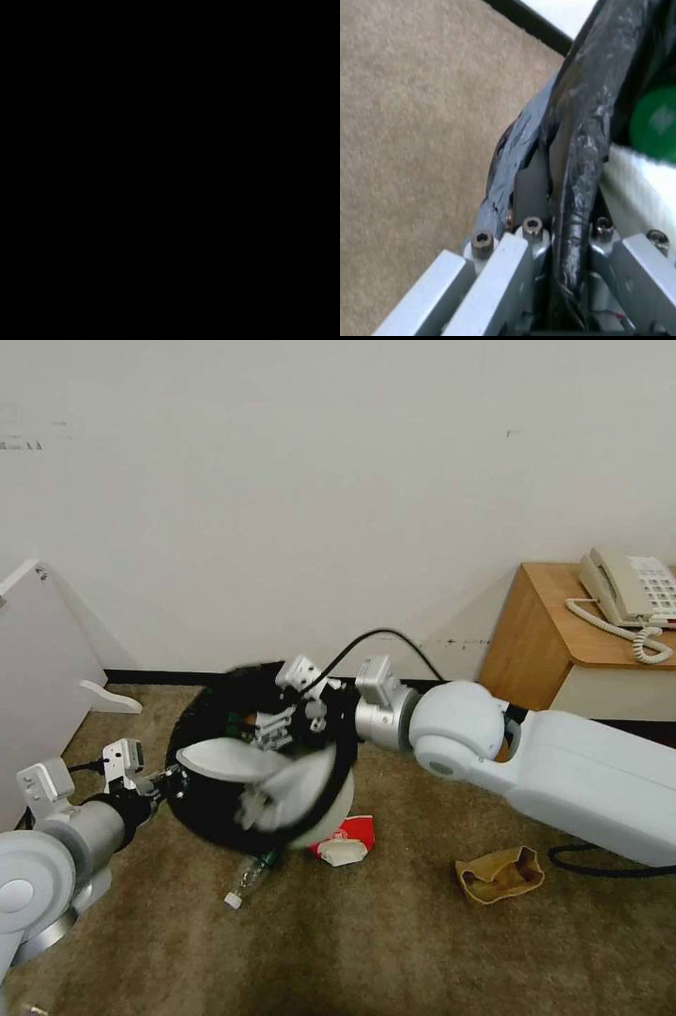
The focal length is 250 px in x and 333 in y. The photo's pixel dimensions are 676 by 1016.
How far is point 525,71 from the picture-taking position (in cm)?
65.8

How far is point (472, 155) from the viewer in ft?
1.730

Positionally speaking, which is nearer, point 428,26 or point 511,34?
point 428,26

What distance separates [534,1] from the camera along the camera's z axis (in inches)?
26.70

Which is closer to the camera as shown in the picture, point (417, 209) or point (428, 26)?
point (417, 209)

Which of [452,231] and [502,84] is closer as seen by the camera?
[452,231]

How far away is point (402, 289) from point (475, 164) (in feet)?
0.701

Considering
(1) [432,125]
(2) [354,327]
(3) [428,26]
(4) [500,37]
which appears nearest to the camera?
(2) [354,327]

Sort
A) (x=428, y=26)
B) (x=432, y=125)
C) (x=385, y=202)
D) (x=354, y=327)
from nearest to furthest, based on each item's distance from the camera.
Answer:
(x=354, y=327)
(x=385, y=202)
(x=432, y=125)
(x=428, y=26)

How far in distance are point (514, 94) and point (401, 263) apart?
0.374 m

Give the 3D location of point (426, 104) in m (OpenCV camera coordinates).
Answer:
(-0.161, -0.095, 0.514)

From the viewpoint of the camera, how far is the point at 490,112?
0.576m

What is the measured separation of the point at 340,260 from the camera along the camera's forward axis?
38.8cm

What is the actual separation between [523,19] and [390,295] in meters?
0.572

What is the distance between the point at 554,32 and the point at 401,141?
466 millimetres

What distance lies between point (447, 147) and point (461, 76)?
137 millimetres

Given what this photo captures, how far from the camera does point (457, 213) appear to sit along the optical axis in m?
0.480

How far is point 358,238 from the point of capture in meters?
0.404

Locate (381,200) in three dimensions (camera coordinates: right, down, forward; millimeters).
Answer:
(-208, 40, 432)

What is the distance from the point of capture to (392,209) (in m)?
0.435

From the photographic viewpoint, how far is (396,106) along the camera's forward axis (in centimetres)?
48.7

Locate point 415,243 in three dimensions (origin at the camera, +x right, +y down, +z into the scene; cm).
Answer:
(-15.4, 9.5, 43.5)

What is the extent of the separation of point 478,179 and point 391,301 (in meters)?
0.216
